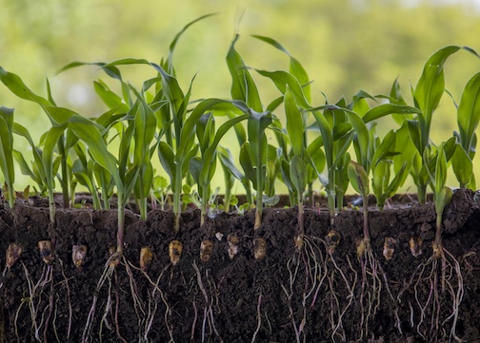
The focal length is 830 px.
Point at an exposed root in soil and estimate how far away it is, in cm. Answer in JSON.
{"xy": [371, 288], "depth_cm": 39.2}
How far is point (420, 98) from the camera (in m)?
0.416
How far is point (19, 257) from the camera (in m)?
0.391
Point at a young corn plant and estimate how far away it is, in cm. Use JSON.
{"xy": [440, 261], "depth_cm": 39.3}
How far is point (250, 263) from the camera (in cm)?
39.3
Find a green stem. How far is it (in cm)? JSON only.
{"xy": [177, 195], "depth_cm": 40.3}
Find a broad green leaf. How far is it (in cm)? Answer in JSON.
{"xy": [242, 80], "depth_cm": 42.8}
